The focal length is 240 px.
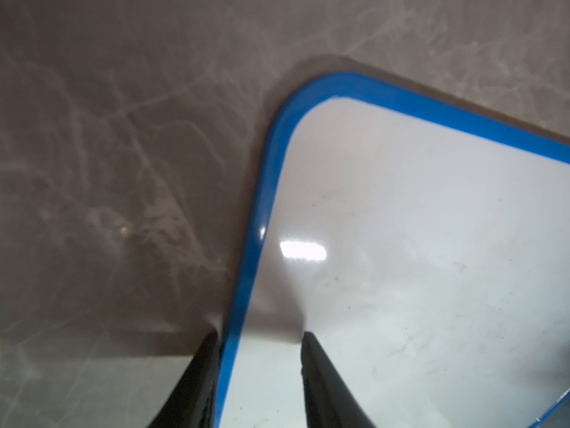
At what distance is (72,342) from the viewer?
0.075m

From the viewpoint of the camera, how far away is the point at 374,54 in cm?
6.8

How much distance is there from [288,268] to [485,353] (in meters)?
0.152

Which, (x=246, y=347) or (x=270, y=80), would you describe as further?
(x=246, y=347)

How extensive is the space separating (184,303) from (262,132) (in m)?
0.061

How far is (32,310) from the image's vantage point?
0.067 metres

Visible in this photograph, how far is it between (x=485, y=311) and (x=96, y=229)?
182 millimetres

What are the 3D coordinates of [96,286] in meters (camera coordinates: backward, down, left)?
(-0.070, 0.021, 0.059)

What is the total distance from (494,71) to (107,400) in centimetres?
17.6

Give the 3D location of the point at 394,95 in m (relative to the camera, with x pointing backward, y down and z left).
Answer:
(-0.074, -0.033, -0.032)

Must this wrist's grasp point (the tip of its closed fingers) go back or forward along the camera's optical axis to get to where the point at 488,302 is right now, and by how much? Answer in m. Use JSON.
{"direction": "forward", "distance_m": 0.041}

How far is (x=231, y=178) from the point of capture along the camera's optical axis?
0.230 feet

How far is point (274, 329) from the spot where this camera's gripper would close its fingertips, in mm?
8

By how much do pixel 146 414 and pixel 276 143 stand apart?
4.70 inches

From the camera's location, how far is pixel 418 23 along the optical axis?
69mm

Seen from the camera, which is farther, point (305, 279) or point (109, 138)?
point (305, 279)

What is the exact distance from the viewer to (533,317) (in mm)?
157

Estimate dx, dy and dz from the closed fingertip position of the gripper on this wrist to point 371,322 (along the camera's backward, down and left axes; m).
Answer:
(-0.022, -0.001, -0.049)

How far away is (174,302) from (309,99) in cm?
7.6

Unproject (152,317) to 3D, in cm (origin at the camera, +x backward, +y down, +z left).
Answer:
(-8.1, 3.4, 4.7)

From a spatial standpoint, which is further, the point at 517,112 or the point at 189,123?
the point at 517,112

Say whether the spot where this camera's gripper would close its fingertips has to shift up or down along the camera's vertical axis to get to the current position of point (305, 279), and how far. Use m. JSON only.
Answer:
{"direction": "up", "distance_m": 0.025}

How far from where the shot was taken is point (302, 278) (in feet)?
0.309

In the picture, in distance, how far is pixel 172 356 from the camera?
3.57 inches

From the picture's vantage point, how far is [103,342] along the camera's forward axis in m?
0.079
